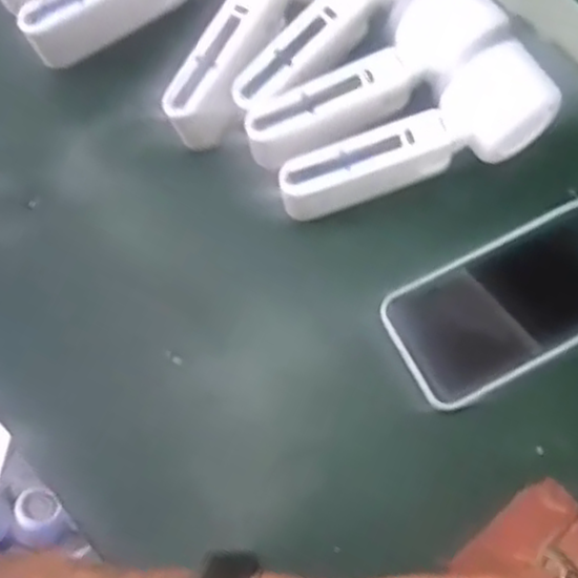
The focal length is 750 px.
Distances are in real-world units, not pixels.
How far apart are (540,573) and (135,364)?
238 millimetres

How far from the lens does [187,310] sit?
1.429 ft

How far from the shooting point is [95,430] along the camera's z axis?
415 mm

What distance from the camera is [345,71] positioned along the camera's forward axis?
433mm

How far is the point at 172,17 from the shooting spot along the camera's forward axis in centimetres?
50.2

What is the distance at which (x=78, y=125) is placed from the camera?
0.498m

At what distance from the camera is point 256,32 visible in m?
0.441

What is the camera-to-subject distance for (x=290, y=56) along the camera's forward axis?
0.439 meters

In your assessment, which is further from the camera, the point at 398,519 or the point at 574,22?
the point at 574,22

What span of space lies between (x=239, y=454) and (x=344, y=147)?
0.589 feet

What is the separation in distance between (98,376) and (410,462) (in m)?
0.178

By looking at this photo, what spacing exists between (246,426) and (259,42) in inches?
8.59

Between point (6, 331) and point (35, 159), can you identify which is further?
point (35, 159)

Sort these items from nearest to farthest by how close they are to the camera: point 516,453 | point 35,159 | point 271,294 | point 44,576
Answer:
point 44,576, point 516,453, point 271,294, point 35,159

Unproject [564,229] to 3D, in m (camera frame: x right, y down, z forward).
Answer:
(0.162, -0.035, 0.435)

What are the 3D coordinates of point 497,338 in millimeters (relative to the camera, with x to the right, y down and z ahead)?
(118, 28, 420)

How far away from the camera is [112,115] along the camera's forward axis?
0.500 metres

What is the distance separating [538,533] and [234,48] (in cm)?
30.6

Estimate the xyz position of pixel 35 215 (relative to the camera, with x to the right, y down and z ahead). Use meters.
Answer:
(-0.147, -0.042, 0.451)

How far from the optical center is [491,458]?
0.400 m

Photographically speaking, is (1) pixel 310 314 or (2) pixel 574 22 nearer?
(1) pixel 310 314

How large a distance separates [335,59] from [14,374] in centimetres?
25.2

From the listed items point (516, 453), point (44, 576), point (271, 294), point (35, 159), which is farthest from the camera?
point (35, 159)
